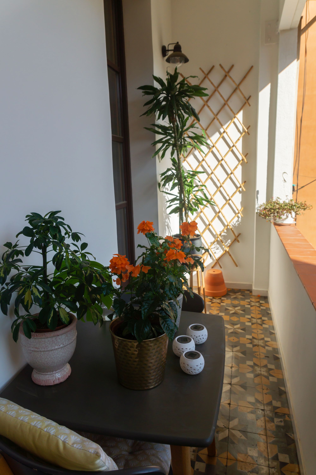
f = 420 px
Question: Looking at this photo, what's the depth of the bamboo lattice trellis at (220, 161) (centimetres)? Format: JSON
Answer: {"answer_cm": 350}

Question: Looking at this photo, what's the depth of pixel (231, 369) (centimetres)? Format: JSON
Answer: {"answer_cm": 234}

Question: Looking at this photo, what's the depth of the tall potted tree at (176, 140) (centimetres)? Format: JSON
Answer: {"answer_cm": 291}

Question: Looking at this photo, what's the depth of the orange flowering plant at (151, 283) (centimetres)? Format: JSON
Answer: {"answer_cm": 123}

